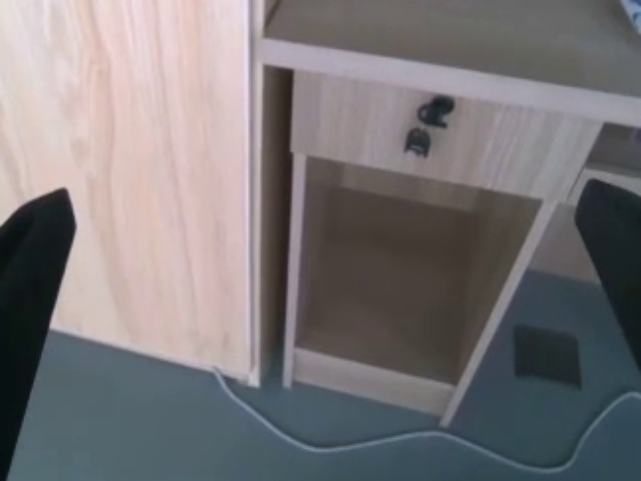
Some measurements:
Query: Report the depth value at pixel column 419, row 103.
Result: 63.0 cm
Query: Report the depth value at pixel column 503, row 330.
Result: 122.0 cm
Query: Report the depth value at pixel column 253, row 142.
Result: 69.4 cm
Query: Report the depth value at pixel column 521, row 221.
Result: 80.2 cm
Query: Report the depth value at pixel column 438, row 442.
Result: 108.6 cm
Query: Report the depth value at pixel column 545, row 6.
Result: 67.1 cm
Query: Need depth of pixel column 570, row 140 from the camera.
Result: 64.1 cm
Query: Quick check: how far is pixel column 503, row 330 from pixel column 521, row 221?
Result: 46.5 cm
